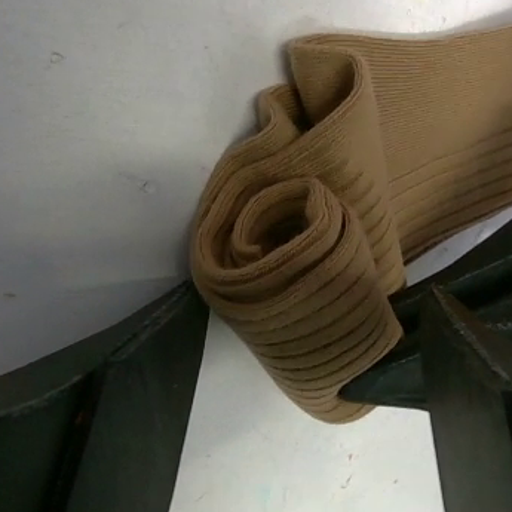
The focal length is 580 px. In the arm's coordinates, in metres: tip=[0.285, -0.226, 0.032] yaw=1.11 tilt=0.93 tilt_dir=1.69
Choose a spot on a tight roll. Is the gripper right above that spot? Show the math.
Tight roll: at (299, 269)
Where the gripper would land: (249, 264)
Gap right in the image ≈ -0.007 m (measured in the arm's xy plane; from this camera angle, the point appears right of the landing spot)
Gap up in the image ≈ 0.011 m
Image right, in the arm's axes = (cos(yaw), sin(yaw)) = (cos(1.11), sin(1.11)) = (0.445, 0.896)
Image up, in the arm's axes = (-sin(yaw), cos(yaw)) = (-0.896, 0.445)
Move = gap right * image right + gap up * image up = -0.007 * (0.445, 0.896) + 0.011 * (-0.896, 0.445) = (-0.013, -0.001) m
New position = tip + move = (0.285, -0.226) + (-0.013, -0.001) = (0.272, -0.227) m
Distance to move = sqrt((-0.013)^2 + (-0.001)^2) = 0.013 m
Lined up (within 0.02 m)? 0.013 < 0.02, so yes
